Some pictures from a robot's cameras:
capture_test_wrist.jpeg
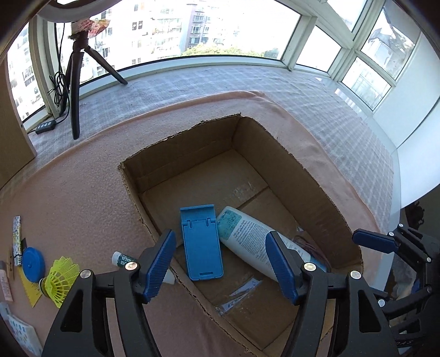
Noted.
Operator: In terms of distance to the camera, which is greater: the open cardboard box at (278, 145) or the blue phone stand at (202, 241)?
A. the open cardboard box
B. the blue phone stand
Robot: A
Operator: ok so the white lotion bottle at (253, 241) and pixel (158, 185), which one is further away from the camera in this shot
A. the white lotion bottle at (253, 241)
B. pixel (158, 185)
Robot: B
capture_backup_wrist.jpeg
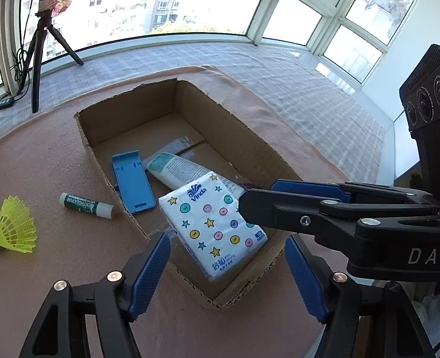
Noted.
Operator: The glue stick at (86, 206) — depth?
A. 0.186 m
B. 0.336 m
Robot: A
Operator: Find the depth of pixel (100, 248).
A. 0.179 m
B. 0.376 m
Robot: A
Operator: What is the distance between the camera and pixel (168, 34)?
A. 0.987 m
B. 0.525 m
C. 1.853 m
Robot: B
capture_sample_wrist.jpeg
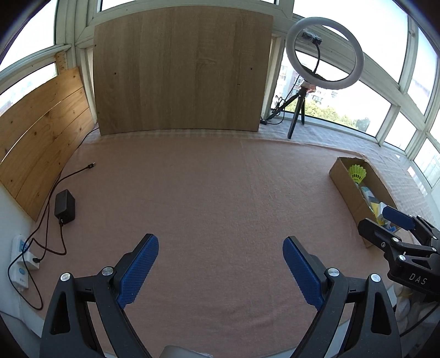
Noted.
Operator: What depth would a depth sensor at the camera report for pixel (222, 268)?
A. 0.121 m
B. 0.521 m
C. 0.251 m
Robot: C
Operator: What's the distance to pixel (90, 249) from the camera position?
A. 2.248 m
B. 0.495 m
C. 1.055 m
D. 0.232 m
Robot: D
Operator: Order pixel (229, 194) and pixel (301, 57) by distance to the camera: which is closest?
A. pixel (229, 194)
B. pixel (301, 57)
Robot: A
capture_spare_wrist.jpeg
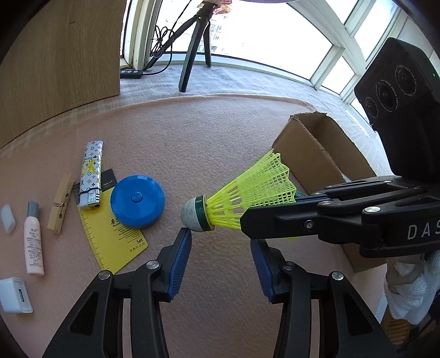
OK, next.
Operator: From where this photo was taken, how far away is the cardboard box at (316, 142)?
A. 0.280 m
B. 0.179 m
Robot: B
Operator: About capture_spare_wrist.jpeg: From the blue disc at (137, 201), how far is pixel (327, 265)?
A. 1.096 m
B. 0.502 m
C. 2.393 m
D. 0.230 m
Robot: D
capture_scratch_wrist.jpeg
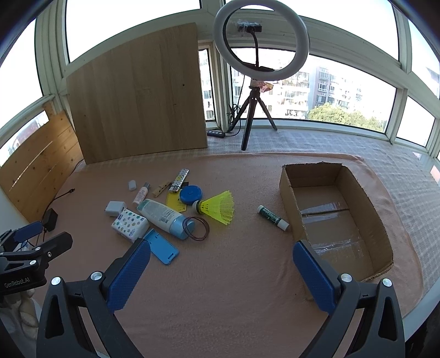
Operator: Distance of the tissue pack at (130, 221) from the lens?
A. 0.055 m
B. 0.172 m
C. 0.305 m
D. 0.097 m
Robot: C
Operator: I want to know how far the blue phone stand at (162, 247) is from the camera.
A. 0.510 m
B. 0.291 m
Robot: B
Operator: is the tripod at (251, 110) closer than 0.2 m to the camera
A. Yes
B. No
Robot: B
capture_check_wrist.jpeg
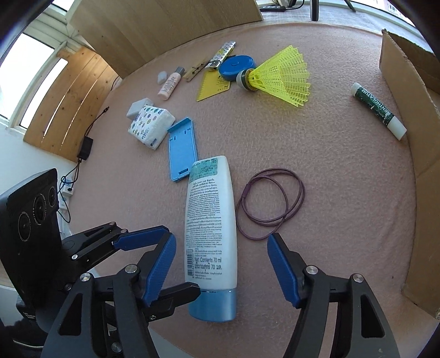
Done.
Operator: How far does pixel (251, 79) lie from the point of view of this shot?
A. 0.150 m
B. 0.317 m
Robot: A
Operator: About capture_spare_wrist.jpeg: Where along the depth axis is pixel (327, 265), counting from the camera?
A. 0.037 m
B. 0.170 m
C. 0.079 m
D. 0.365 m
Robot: B
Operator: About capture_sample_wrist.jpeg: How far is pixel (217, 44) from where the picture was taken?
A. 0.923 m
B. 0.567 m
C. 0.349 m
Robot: C
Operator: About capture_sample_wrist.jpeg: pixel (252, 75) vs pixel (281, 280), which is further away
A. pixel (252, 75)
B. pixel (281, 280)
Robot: A
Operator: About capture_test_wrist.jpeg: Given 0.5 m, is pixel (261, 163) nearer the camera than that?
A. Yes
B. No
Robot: A
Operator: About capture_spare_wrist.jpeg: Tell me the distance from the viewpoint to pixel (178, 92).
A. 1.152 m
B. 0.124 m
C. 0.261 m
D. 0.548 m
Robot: C
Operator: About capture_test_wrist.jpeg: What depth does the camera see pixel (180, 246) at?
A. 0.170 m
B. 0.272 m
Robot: A
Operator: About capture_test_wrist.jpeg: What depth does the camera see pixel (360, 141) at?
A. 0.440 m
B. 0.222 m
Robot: A
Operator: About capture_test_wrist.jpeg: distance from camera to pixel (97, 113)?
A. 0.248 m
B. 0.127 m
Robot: A
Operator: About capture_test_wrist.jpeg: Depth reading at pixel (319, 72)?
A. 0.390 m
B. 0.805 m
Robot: B
